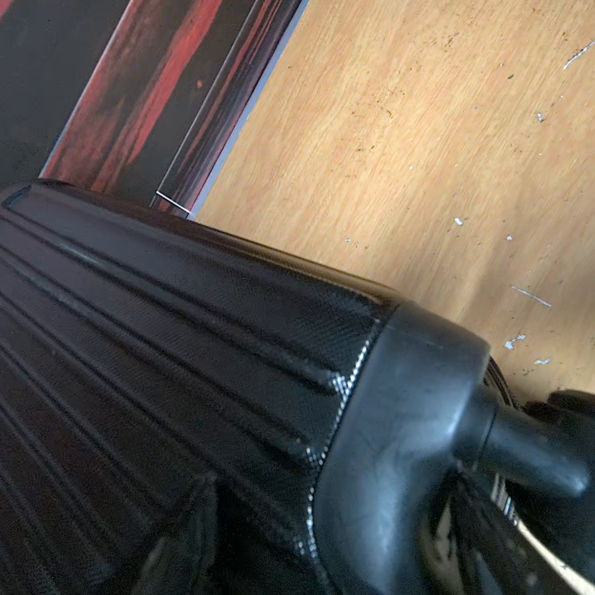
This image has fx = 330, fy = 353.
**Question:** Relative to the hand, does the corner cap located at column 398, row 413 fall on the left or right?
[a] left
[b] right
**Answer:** b

